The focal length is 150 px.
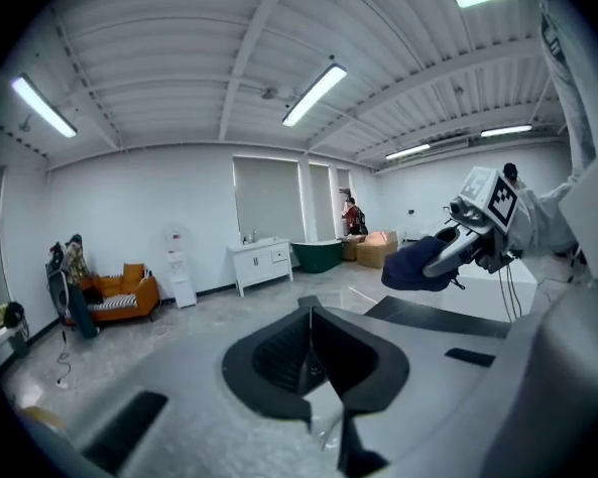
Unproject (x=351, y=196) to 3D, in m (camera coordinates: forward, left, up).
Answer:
(4.245, -1.555, 1.276)

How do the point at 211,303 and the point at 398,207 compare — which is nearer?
the point at 211,303

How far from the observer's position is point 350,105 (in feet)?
5.882

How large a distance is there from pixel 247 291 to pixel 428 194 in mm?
5048

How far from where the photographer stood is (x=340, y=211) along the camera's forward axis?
3.912 meters

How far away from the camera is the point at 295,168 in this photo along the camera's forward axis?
3.282 metres

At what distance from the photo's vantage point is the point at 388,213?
4.542 meters

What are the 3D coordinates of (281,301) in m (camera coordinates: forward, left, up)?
(2.046, 0.244, -0.870)

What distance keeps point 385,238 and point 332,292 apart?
1548 mm

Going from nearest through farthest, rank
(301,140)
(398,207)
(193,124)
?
(193,124) → (301,140) → (398,207)

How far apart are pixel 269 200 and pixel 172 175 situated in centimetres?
182.9

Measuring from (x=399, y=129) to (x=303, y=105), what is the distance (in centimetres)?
232.2

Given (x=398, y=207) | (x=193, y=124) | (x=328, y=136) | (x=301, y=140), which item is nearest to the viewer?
(x=193, y=124)

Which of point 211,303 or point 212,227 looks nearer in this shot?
point 211,303

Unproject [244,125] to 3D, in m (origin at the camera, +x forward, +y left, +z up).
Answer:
(2.126, 0.945, 1.910)

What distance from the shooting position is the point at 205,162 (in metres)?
2.276

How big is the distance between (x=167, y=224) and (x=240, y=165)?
164.9 cm

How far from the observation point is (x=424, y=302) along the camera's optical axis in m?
1.342

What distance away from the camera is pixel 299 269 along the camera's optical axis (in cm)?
321.6

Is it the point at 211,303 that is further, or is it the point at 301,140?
the point at 301,140

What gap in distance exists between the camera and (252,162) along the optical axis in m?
2.772

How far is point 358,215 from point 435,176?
2.502 metres

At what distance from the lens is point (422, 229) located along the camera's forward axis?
12.053 ft
